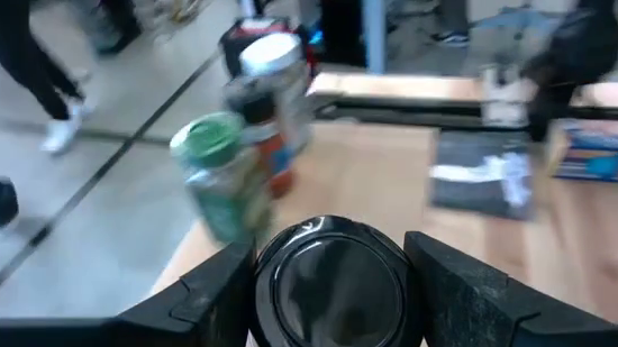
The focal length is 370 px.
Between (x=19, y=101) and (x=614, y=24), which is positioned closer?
(x=614, y=24)

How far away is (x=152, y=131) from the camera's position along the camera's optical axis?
212.0 cm

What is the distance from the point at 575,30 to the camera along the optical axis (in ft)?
1.487

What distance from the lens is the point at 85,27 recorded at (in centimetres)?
314.9

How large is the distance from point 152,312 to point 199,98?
7.919 feet

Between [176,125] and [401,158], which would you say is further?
[176,125]

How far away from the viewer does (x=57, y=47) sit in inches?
133.20

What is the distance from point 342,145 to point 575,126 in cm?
33.1

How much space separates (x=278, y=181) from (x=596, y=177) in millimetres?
435

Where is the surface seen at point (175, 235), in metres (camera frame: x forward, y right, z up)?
(1.492, -0.555, -0.258)

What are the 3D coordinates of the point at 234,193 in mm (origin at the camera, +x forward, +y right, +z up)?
(249, -51, -14)

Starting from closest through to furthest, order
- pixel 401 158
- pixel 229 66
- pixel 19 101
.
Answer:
pixel 401 158 < pixel 229 66 < pixel 19 101

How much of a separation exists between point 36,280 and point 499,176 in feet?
5.557

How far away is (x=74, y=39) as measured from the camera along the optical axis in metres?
3.469

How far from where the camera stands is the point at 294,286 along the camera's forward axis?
89 mm

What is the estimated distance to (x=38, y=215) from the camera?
1715 millimetres

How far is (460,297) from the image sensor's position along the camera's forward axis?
7.2 cm

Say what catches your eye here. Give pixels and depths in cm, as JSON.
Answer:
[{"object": "black lid", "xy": [329, 259], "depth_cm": 9.2}]
